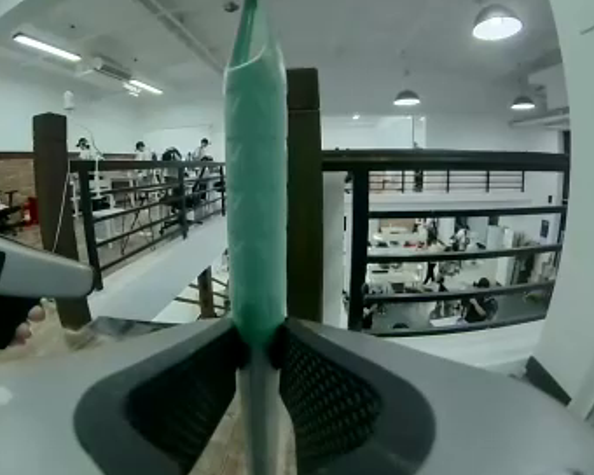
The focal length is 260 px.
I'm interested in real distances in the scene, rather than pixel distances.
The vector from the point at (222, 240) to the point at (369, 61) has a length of 4.71 metres.
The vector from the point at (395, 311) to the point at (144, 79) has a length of 7.04 metres.
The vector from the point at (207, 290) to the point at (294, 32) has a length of 4.50 metres.
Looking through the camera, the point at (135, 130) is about 5.45 metres away.
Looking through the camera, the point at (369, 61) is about 4.82 metres away.
